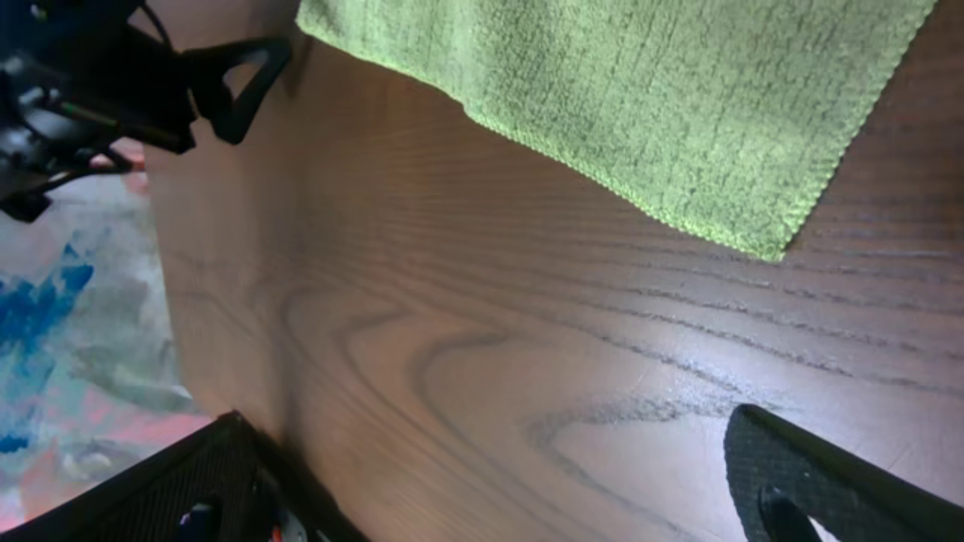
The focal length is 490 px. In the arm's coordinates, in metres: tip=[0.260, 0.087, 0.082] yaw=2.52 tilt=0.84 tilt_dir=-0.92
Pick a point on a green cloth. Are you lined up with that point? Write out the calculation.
Green cloth: pixel (698, 100)
Spot straight below the gripper: (693, 334)
Offset right in the image ≈ -0.005 m
Offset up in the image ≈ 0.074 m
Image right, in the arm's axes = (cos(yaw), sin(yaw)) = (cos(2.52), sin(2.52)) = (-0.813, 0.582)
Image up, in the arm's axes = (-sin(yaw), cos(yaw)) = (-0.582, -0.813)
Move = offset right × image right + offset up × image up = -0.005 × (-0.813, 0.582) + 0.074 × (-0.582, -0.813) = (-0.039, -0.063) m
Target = tip + move = (0.260, 0.087) + (-0.039, -0.063) = (0.221, 0.024) m
Distance to move = √((-0.039)² + (-0.063)²) = 0.074 m
Lined up (within 0.02 m)? 0.074 ≥ 0.02, so no
